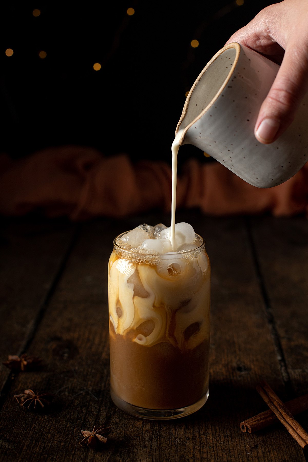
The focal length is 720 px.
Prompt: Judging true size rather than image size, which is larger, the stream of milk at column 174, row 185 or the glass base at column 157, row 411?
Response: stream of milk

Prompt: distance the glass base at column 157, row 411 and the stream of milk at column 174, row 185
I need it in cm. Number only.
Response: 17.0

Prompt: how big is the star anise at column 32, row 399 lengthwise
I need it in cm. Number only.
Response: 2.8

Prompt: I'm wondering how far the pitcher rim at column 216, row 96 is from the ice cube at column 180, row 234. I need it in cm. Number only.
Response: 10.9

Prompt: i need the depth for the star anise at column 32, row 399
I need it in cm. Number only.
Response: 54.7

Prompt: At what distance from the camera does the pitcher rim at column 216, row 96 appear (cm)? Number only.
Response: 49.0

